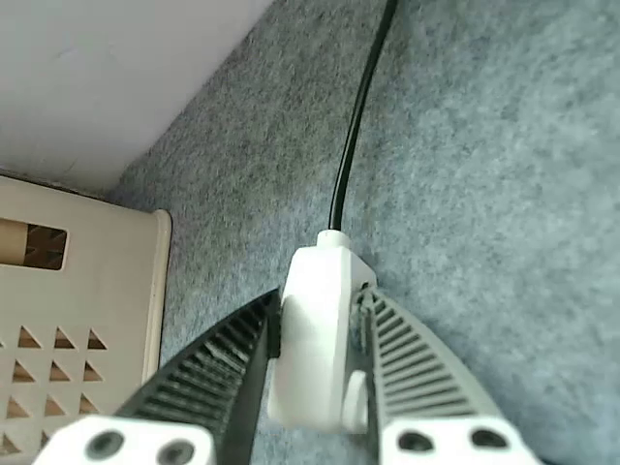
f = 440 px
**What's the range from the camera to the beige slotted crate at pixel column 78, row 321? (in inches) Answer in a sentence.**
The distance from the camera to the beige slotted crate at pixel column 78, row 321 is 11.7 in.

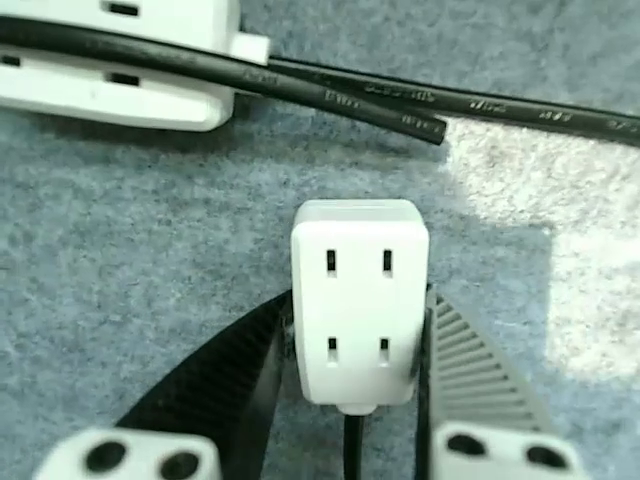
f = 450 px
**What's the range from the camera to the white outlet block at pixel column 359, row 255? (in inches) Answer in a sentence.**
The distance from the camera to the white outlet block at pixel column 359, row 255 is 3.9 in.

